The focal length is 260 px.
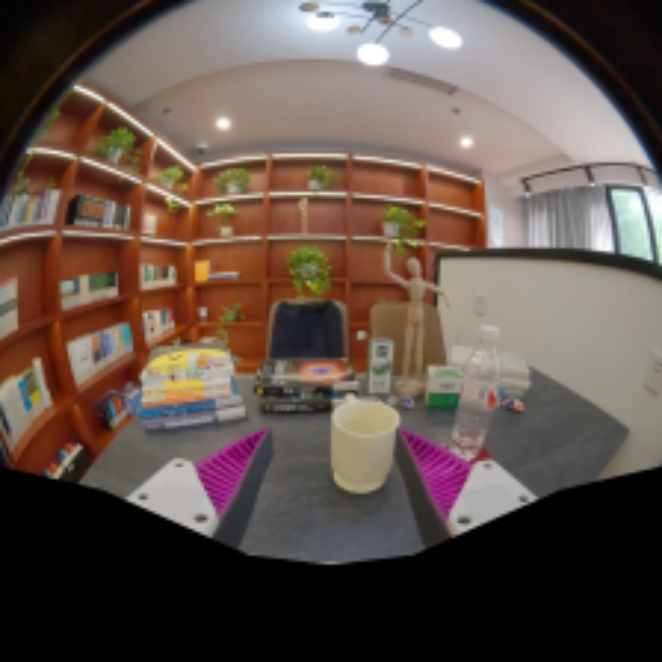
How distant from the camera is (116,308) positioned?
144.4cm

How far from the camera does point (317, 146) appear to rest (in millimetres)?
2115

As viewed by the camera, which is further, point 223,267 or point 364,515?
point 223,267

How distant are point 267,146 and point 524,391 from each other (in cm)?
280.8

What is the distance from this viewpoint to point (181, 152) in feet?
5.637

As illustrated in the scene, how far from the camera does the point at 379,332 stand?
3.958 feet

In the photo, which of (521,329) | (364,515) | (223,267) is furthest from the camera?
(223,267)

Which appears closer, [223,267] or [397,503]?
[397,503]

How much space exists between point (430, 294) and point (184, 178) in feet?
9.677

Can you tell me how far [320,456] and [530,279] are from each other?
2.940 ft

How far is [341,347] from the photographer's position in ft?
3.807

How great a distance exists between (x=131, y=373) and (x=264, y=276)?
5.021ft

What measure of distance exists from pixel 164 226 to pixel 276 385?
8.006ft

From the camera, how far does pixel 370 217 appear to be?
2451 millimetres

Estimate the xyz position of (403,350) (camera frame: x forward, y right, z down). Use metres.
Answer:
(1.248, 0.353, 0.099)

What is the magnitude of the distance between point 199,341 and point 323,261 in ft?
5.239

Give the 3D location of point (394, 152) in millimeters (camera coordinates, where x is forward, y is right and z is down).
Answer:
(2165, 651, -1853)

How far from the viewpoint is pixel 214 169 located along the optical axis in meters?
2.196

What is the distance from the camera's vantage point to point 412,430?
46.1cm

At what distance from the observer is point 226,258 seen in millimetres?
2467

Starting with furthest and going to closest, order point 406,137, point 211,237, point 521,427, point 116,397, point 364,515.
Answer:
point 211,237, point 406,137, point 116,397, point 521,427, point 364,515

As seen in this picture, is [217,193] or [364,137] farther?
[217,193]

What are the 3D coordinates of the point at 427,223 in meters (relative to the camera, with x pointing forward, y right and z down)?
(2.321, 0.954, -1.075)
